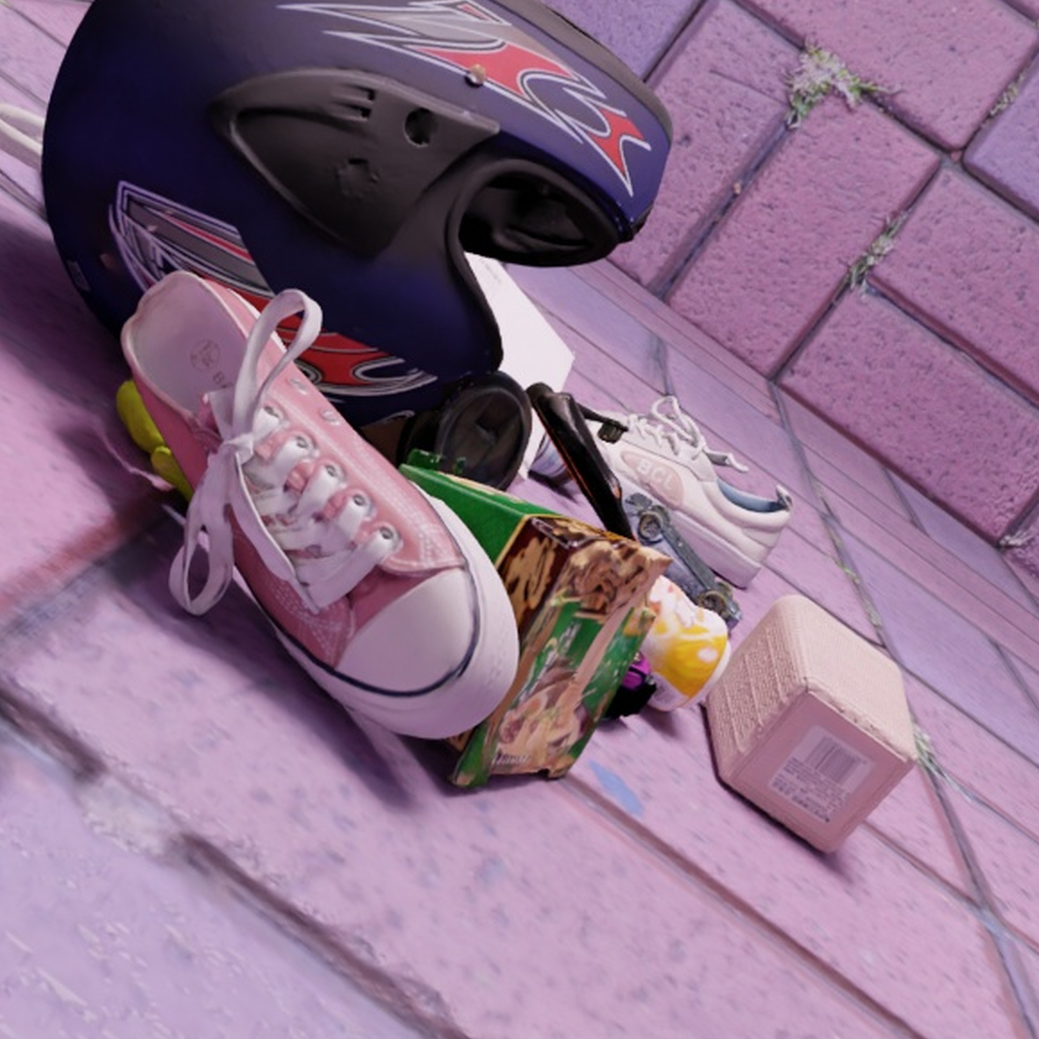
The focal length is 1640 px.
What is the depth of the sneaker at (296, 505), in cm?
65.9
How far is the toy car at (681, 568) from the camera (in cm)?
116.9
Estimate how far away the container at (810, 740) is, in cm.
91.6
